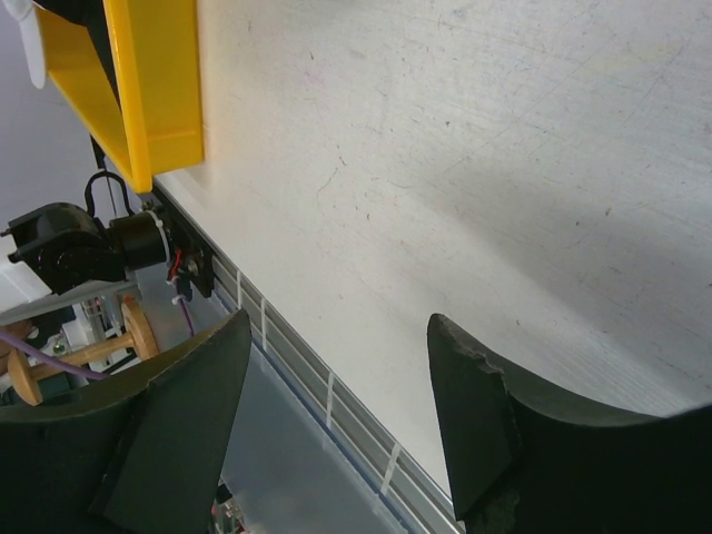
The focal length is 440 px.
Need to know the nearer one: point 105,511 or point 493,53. point 105,511
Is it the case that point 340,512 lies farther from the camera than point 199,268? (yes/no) no
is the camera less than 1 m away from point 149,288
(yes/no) yes
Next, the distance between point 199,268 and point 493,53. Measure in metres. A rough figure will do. 0.40 m
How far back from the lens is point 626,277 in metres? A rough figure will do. 0.14 m
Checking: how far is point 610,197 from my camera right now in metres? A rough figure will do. 0.14 m
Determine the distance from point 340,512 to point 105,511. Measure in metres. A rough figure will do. 0.37 m
